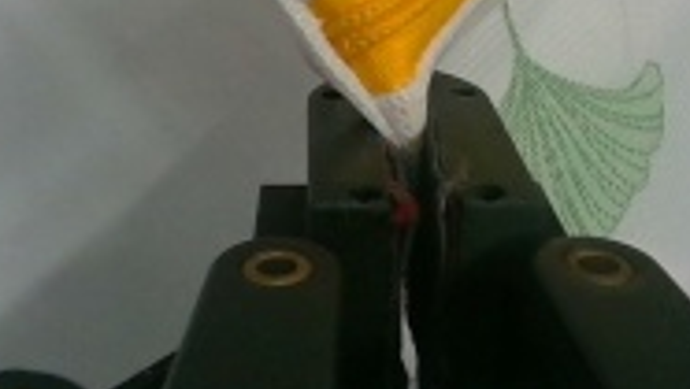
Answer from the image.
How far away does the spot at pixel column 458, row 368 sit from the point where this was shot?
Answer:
The camera is 81mm from the spot at pixel column 458, row 368.
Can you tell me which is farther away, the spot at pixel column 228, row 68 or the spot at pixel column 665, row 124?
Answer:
The spot at pixel column 665, row 124 lies farther out.
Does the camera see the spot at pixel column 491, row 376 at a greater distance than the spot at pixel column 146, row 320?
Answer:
No
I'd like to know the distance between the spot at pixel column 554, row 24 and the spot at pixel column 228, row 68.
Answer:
Looks like 74mm.
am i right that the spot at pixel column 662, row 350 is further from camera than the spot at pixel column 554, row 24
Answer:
No
